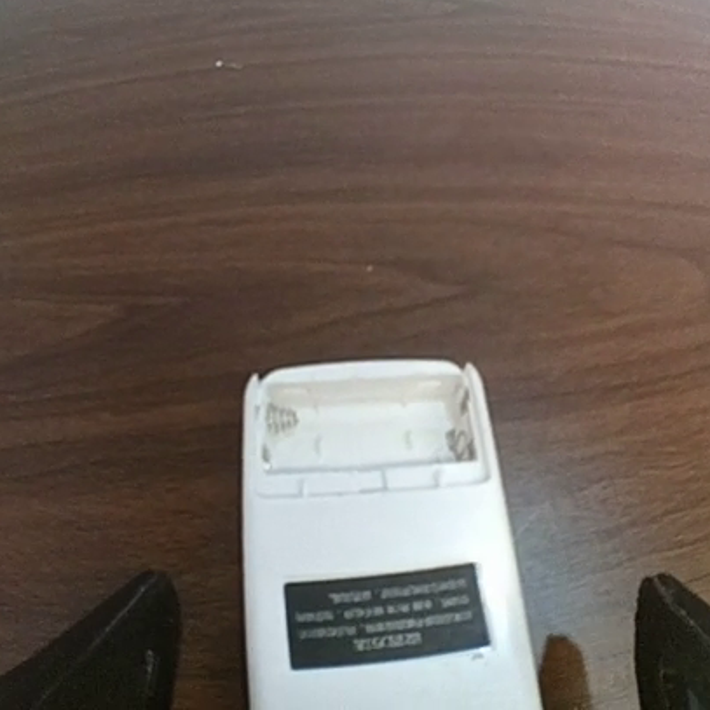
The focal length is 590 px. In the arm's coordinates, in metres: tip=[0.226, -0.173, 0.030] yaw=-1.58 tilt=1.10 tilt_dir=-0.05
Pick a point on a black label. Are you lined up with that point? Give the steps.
Black label: pixel (423, 613)
Where the gripper would land if it went straight down: (403, 617)
Offset right in the picture ≈ 0.003 m
Offset up in the picture ≈ 0.001 m
Picture right, in the arm's axes = (cos(yaw), sin(yaw)) = (cos(-1.58), sin(-1.58)) = (-0.009, -1.000)
Picture up, in the arm's axes = (-sin(yaw), cos(yaw)) = (1.000, -0.009)
Move = offset right × picture right + offset up × picture up = 0.003 × (-0.009, -1.000) + 0.001 × (1.000, -0.009) = (0.001, -0.003) m
New position = tip + move = (0.226, -0.173) + (0.001, -0.003) = (0.227, -0.176) m
Distance to move = √(0.001² + (-0.003)²) = 0.003 m
Lined up (within 0.02 m)? 0.003 < 0.02, so yes
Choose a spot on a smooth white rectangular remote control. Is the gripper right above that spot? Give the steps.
Smooth white rectangular remote control: pixel (382, 587)
Where the gripper would land if it went straight down: (403, 617)
Offset right in the picture ≈ -0.004 m
Offset up in the picture ≈ 0.006 m
Picture right, in the arm's axes = (cos(yaw), sin(yaw)) = (cos(-1.58), sin(-1.58)) = (-0.009, -1.000)
Picture up, in the arm's axes = (-sin(yaw), cos(yaw)) = (1.000, -0.009)
Move = offset right × picture right + offset up × picture up = -0.004 × (-0.009, -1.000) + 0.006 × (1.000, -0.009) = (0.006, 0.004) m
New position = tip + move = (0.226, -0.173) + (0.006, 0.004) = (0.232, -0.169) m
Distance to move = √(0.006² + 0.004²) = 0.007 m
Lined up (within 0.02 m)? 0.007 < 0.02, so yes
